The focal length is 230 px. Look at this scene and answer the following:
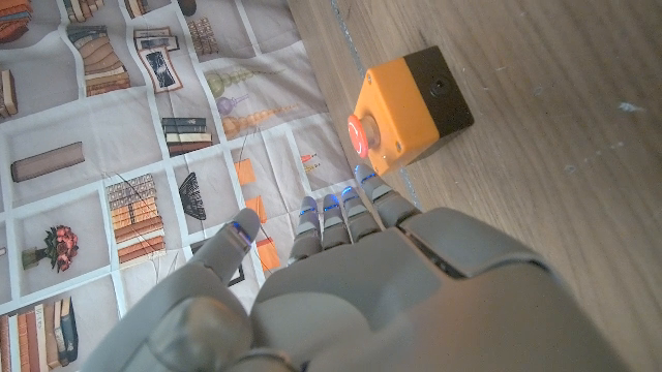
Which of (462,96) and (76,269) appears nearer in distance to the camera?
(462,96)

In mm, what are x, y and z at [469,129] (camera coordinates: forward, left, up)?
(190, -118, 47)

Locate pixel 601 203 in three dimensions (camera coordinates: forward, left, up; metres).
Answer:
(0.123, -0.146, -0.006)

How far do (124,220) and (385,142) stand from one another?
0.621 meters

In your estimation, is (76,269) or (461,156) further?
(76,269)

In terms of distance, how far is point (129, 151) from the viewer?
0.564m

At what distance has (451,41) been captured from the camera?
7.04 inches

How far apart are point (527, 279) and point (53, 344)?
78.9 centimetres

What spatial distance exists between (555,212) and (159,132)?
72.0 centimetres

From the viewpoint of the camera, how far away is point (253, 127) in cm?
59.2

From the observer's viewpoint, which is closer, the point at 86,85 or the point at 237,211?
the point at 237,211

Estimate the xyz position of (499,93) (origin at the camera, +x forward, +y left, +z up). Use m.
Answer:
(0.156, -0.117, 0.061)

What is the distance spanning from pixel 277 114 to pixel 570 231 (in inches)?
22.36

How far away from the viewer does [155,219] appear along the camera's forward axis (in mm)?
536

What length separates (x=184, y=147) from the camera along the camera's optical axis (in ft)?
1.877

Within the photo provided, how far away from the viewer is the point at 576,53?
0.370 ft

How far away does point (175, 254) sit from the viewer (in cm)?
52.3

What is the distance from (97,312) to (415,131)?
0.697 meters

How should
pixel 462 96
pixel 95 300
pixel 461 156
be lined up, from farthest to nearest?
pixel 95 300 → pixel 461 156 → pixel 462 96

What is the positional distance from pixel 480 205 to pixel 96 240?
0.732 meters

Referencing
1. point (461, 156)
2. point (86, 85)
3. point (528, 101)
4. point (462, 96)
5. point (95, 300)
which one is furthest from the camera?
point (86, 85)

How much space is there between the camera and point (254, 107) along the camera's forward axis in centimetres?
59.6

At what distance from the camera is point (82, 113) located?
578 mm
